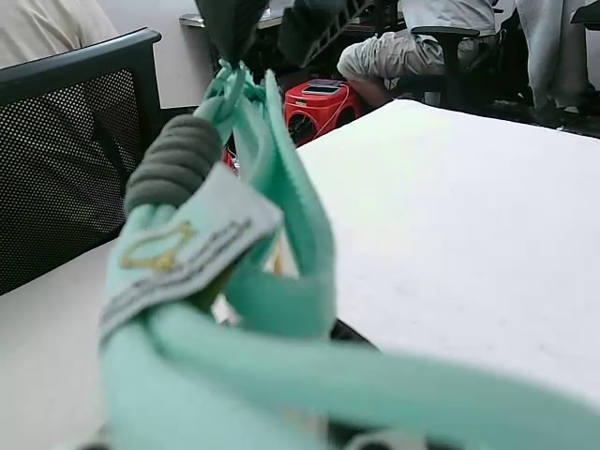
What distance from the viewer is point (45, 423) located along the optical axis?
27.6cm

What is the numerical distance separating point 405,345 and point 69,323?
0.864 ft

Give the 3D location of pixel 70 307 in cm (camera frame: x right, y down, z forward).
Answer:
(-19.3, 7.0, 35.7)

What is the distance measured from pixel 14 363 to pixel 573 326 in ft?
1.332

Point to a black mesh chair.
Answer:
(74, 141)

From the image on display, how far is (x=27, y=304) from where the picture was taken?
366mm

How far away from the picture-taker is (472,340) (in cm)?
29.2

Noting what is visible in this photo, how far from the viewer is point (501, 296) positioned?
319 millimetres

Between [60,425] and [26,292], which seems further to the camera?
[26,292]

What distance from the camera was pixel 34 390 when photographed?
29.7 centimetres

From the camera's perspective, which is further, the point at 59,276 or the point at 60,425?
the point at 59,276

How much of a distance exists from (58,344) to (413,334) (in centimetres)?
26.9

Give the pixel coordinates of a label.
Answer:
(183, 253)

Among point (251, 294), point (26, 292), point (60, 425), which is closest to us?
point (251, 294)

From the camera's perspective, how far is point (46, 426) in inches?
10.82

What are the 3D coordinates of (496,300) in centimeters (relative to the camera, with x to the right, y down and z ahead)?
(14.6, 5.7, 31.7)

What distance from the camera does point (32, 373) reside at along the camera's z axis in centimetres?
30.9

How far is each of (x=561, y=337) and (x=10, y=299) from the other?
44.0 cm

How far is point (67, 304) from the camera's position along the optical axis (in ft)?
1.182

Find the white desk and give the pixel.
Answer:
(469, 216)
